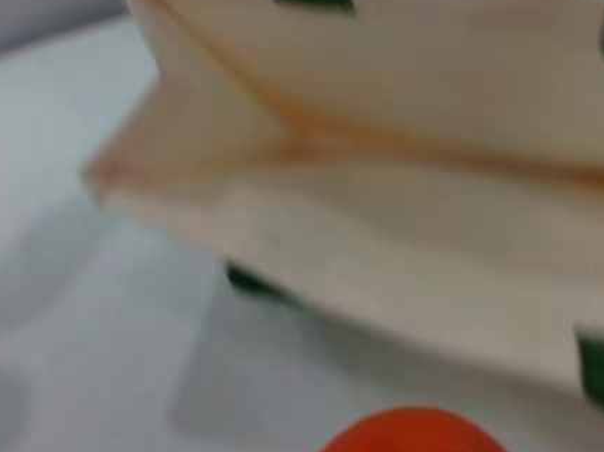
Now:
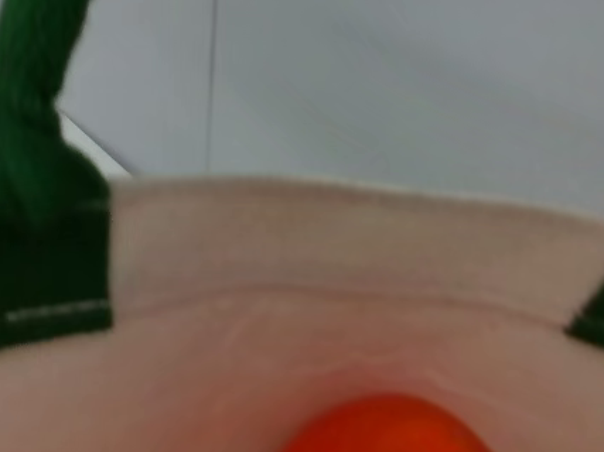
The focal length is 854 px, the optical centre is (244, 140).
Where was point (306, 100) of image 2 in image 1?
out of view
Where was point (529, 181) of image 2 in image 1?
out of view
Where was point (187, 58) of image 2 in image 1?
out of view
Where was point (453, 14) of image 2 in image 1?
out of view
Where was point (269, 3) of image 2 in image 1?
out of view
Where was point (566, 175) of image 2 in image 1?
out of view
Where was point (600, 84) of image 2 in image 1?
out of view
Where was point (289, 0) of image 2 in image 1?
out of view
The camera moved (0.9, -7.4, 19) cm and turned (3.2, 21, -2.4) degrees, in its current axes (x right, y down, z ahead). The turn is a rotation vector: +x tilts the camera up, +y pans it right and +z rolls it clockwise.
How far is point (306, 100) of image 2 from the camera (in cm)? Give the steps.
In image 1: out of view, so can't triangulate
Estimated depth ≈ 45.1 cm
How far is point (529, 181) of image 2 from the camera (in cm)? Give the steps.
In image 1: out of view, so can't triangulate
Estimated depth ≈ 33.2 cm
